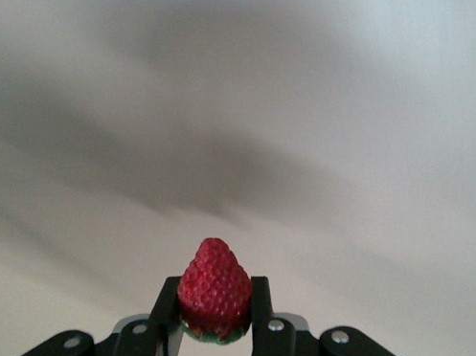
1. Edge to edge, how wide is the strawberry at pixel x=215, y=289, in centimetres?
2.7 cm.
